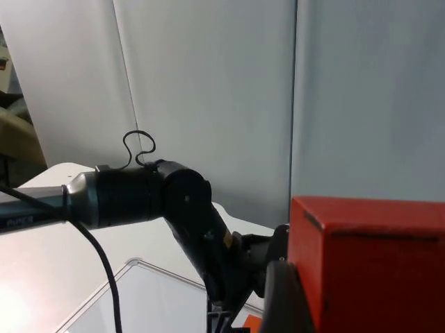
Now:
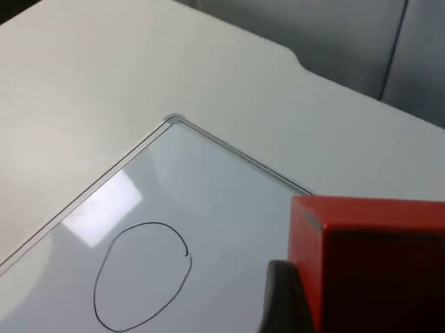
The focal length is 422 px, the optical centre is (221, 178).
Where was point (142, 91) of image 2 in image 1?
[106, 245]
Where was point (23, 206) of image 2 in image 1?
out of view
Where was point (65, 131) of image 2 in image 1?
[43, 282]
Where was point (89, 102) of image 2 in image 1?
[62, 258]
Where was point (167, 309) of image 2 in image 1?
out of view
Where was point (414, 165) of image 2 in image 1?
hidden
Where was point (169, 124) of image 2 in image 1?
[129, 266]
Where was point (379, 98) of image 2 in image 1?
hidden
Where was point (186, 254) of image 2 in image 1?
out of view
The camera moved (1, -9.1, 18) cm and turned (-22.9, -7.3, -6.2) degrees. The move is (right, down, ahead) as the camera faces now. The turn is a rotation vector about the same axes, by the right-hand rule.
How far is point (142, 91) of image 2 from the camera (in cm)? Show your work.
Match in image 1: (106, 245)
Lens distortion: small
Without the rotation = (106, 245) rotated by (22.9, 7.3, 6.2) degrees = (164, 64)
Parallax in y = 64 - 91 = -27 px
Pixels from centre = 64 - 178 = -114 px
Depth = (focal length * move down - pixels from centre * move ahead) / parallax = (422 * (-9.1) - (-114) * 18) / (-27) = (-3840.2 - (-2052)) / (-27) = -1788.2 / (-27) = 66.2 cm
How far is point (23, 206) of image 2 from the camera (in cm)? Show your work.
Match in image 1: out of view, so can't triangulate
Depth by eye: about 54.1 cm
